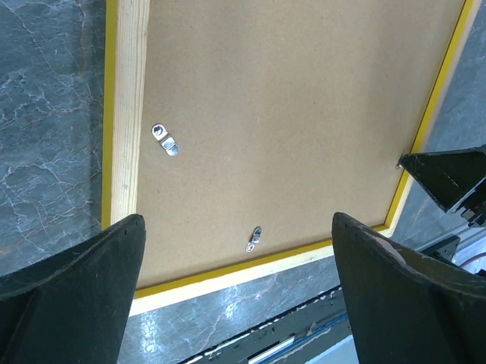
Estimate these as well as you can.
The along-axis distance from the fingertips to the small metal clip at pixel (161, 135) works out to 7.0 centimetres.
Centering the tool tip on the small metal clip at pixel (161, 135) calls for a sideways translation of 4.6 centimetres to the left.
